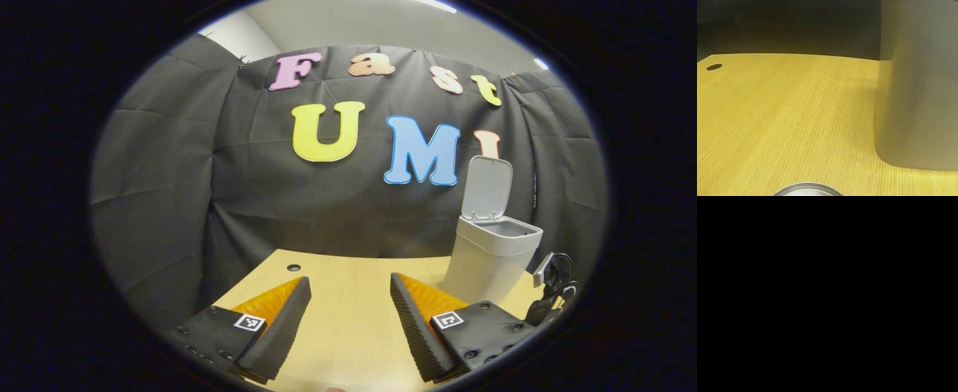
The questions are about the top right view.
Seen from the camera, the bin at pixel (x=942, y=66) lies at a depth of 16.0 cm.
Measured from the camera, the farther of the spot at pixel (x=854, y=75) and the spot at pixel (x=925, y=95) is the spot at pixel (x=854, y=75).
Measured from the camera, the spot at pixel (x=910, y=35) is 16.2 cm away.
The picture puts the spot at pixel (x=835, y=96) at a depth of 40.0 cm.
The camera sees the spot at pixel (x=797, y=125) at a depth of 32.0 cm.
